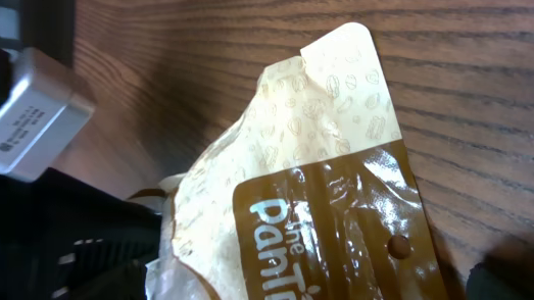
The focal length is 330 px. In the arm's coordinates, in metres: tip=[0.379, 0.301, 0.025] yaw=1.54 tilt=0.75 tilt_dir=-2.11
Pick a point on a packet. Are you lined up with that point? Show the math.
Packet: at (298, 262)
Spot straight below the gripper: (360, 254)
Error right in the image ≈ -0.019 m
Error up in the image ≈ -0.006 m
Image right, in the arm's axes = (cos(yaw), sin(yaw)) = (cos(1.54), sin(1.54)) = (0.031, 1.000)
Image up, in the arm's axes = (-sin(yaw), cos(yaw)) = (-1.000, 0.031)
Move = error right × image right + error up × image up = -0.019 × (0.031, 1.000) + (-0.006) × (-1.000, 0.031) = (0.005, -0.019) m
Goal = tip + move = (0.379, 0.301) + (0.005, -0.019) = (0.384, 0.282) m
Length of the move = √(0.005² + (-0.019)²) = 0.01965 m
Lined up (within 0.02 m)? 0.01965 < 0.02, so yes
